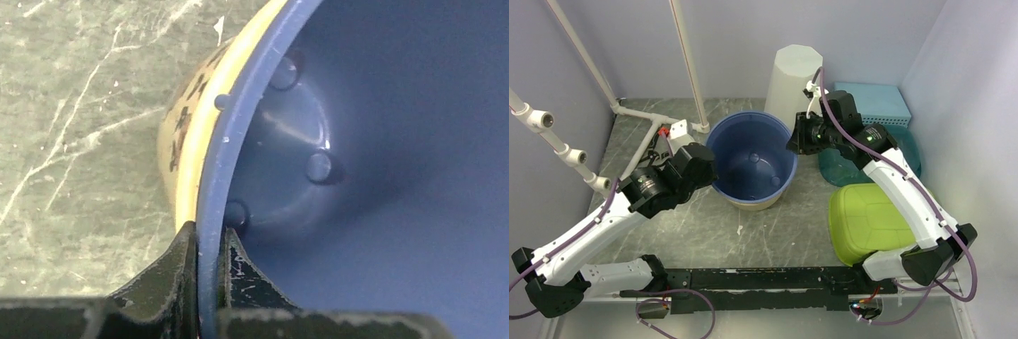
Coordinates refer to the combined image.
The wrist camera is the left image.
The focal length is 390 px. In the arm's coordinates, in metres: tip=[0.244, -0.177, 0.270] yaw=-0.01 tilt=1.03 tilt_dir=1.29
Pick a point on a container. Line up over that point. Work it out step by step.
Container: at (434, 150)
Going straight down, the gripper lands at: (119, 223)
Error right in the picture ~ 0.158 m
Error up in the picture ~ 0.050 m
Picture right, in the arm's axes = (cos(yaw), sin(yaw)) = (cos(-0.01), sin(-0.01)) = (1.000, -0.010)
Picture up, in the arm's axes = (-sin(yaw), cos(yaw)) = (0.010, 1.000)
Move = error right * picture right + error up * picture up = 0.158 * (1.000, -0.010) + 0.050 * (0.010, 1.000) = (0.159, 0.048) m
Target = tip + move = (0.244, -0.177) + (0.159, 0.048) = (0.403, -0.129) m
Length of the move = sqrt(0.159**2 + 0.048**2) = 0.166 m
Lined up before moving (within 0.02 m)? 0.166 >= 0.02, so no
